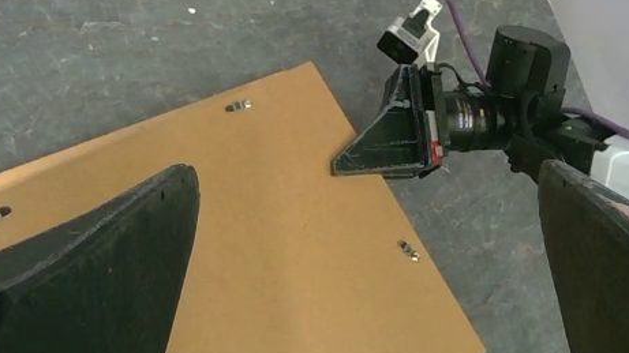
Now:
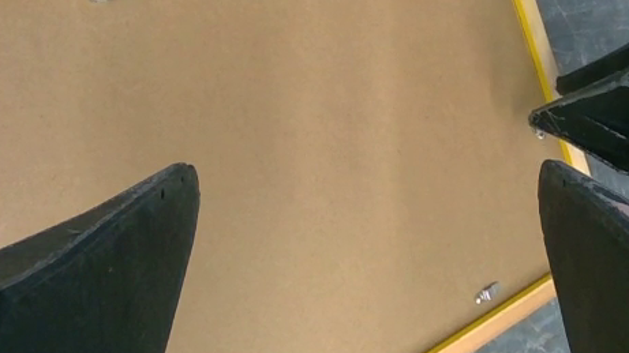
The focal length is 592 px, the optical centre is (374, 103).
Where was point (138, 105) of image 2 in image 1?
hidden
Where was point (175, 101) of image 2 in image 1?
hidden
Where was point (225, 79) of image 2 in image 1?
hidden
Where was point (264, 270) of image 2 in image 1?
out of view
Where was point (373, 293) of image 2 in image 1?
out of view
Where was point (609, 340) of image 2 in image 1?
on the gripper
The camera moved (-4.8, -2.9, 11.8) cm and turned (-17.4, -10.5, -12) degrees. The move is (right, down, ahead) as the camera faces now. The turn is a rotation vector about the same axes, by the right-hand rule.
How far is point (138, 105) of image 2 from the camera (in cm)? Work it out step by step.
In image 1: hidden, so can't triangulate
Depth ≈ 33.9 cm
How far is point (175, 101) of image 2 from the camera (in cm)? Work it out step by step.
In image 1: hidden, so can't triangulate
Depth ≈ 34.8 cm
